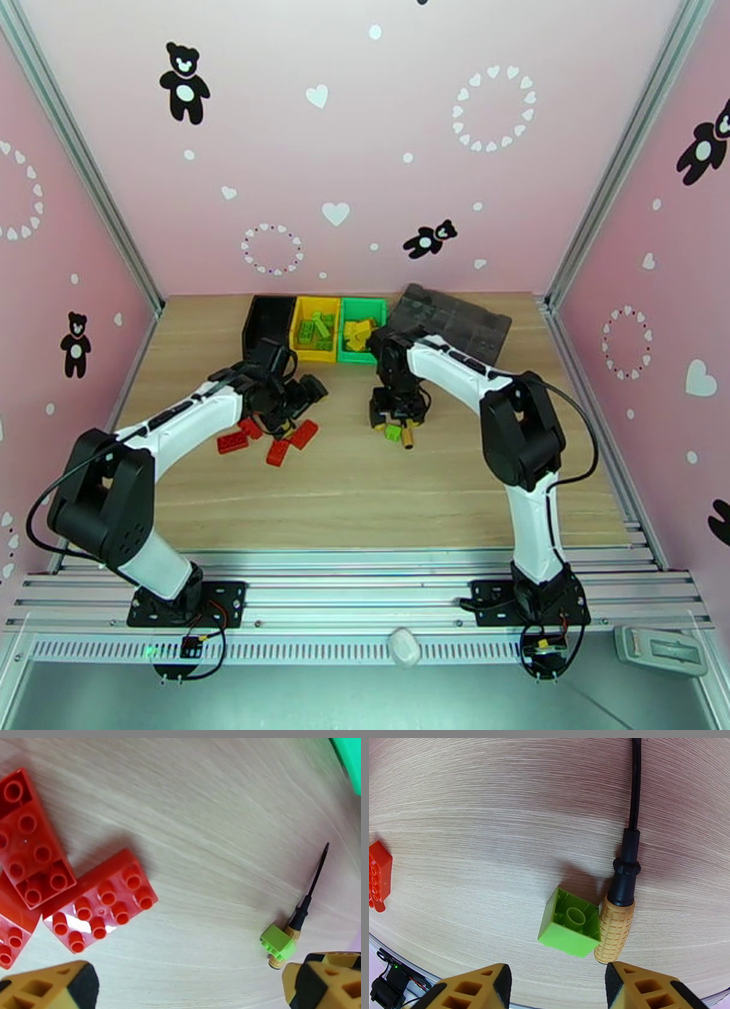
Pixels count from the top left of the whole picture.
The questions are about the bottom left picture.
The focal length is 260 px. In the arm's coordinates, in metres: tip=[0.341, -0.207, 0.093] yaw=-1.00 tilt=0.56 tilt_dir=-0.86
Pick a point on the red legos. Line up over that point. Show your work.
Red legos: pixel (23, 837)
Going straight down, the gripper lands at: (138, 902)
Offset right in the image ≈ -0.053 m
Offset up in the image ≈ 0.047 m
Image right, in the arm's axes = (cos(yaw), sin(yaw)) = (cos(-1.00), sin(-1.00)) = (0.540, -0.841)
Image up, in the arm's axes = (-sin(yaw), cos(yaw)) = (0.841, 0.540)
Move = offset right × image right + offset up × image up = -0.053 × (0.540, -0.841) + 0.047 × (0.841, 0.540) = (0.011, 0.070) m
Goal = tip + move = (0.341, -0.207) + (0.011, 0.070) = (0.352, -0.137) m
Distance to move = √(0.011² + 0.070²) = 0.071 m
Lined up already (within 0.02 m)? 0.071 ≥ 0.02, so no
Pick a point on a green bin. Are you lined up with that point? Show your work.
Green bin: pixel (343, 740)
Going straight down, the gripper lands at: (138, 902)
Offset right in the image ≈ 0.170 m
Offset up in the image ≈ 0.098 m
Image right, in the arm's axes = (cos(yaw), sin(yaw)) = (cos(-1.00), sin(-1.00)) = (0.540, -0.841)
Image up, in the arm's axes = (-sin(yaw), cos(yaw)) = (0.841, 0.540)
Move = offset right × image right + offset up × image up = 0.170 × (0.540, -0.841) + 0.098 × (0.841, 0.540) = (0.174, -0.090) m
Goal = tip + move = (0.341, -0.207) + (0.174, -0.090) = (0.515, -0.297) m
Distance to move = √(0.174² + (-0.090)²) = 0.196 m
Lined up (within 0.02 m)? 0.196 ≥ 0.02, so no
